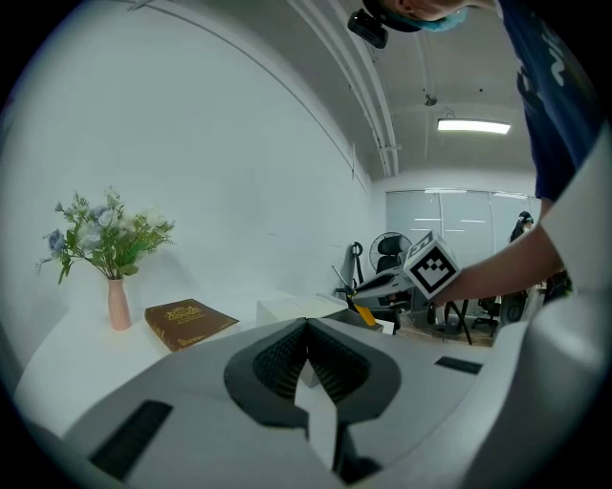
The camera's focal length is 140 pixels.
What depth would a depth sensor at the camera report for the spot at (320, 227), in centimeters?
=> 118cm
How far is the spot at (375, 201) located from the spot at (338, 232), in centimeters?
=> 203cm
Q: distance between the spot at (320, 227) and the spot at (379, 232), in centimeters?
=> 215cm
